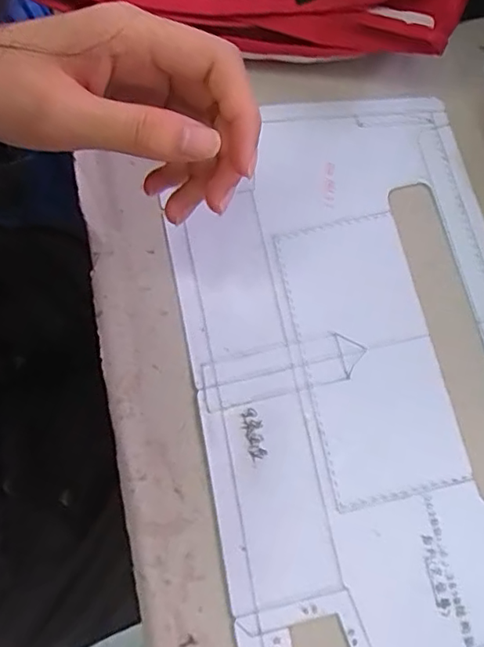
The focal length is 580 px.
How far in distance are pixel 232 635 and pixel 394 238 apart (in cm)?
20.3

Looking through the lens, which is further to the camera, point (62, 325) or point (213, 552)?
point (62, 325)

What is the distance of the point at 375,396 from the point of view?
11.62 inches

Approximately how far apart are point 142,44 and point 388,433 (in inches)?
8.22

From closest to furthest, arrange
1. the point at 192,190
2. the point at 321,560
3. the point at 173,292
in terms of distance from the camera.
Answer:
1. the point at 192,190
2. the point at 321,560
3. the point at 173,292

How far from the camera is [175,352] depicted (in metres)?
0.307

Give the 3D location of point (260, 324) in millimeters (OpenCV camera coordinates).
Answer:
(10, -1, 305)

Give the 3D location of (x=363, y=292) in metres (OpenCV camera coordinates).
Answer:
(0.064, -0.017, 0.303)

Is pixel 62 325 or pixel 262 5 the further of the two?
pixel 62 325

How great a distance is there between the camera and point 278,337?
30.3 centimetres

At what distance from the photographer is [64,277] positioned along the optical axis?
509 millimetres

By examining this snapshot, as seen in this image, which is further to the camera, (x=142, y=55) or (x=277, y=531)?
(x=277, y=531)

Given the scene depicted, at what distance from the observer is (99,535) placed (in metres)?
0.431

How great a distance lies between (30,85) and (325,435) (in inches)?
7.97

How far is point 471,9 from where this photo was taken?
1.058 feet

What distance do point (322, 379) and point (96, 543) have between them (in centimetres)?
22.7

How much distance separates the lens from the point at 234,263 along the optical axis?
0.312 metres

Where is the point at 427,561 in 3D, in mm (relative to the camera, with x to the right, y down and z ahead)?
(85, 106, 278)

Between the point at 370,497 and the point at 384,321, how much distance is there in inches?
3.30

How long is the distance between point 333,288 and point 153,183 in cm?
10.8

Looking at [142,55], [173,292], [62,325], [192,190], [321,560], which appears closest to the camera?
[142,55]

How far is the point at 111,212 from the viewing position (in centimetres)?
32.0

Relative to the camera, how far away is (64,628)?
44.0cm
